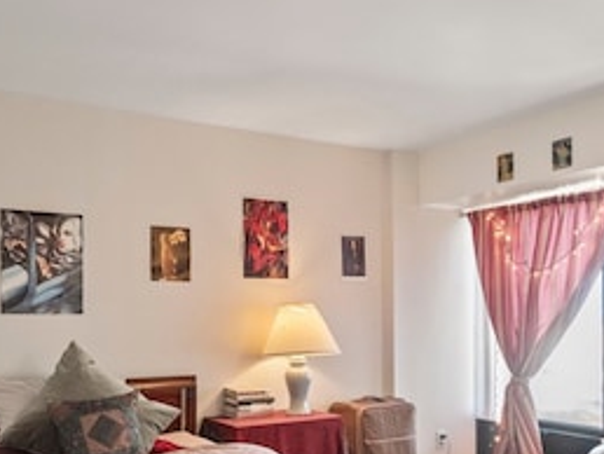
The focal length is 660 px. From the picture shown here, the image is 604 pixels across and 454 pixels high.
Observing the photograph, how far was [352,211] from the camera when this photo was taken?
475cm

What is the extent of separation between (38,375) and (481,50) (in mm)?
2703

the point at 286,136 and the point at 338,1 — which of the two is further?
the point at 286,136

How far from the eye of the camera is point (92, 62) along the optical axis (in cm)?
312

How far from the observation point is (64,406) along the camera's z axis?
278cm

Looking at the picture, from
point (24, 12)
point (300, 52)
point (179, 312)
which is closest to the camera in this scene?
point (24, 12)

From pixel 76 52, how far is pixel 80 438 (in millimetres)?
1727

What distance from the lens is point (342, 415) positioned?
168 inches

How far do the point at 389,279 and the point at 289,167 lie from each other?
110 centimetres

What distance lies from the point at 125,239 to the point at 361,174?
72.8 inches

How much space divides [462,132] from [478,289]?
1.28 m

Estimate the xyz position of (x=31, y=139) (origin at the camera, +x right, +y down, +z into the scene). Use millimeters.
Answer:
(-1473, -464, 3510)

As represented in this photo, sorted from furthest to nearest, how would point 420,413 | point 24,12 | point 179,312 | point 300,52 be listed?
point 420,413 > point 179,312 > point 300,52 > point 24,12

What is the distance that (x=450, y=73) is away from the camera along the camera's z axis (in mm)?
3497

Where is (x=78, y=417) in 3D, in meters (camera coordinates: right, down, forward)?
(-1.00, 0.85, 2.75)

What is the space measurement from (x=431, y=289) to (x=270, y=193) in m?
1.48

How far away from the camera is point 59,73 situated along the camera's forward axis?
3.24 metres

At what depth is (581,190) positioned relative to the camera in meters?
4.45

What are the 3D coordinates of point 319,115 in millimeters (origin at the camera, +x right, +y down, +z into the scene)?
(80, -637, 4086)

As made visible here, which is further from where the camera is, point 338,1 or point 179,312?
point 179,312

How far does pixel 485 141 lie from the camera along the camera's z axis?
4562 millimetres

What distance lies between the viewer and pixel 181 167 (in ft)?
13.2

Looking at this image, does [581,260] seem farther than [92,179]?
Yes
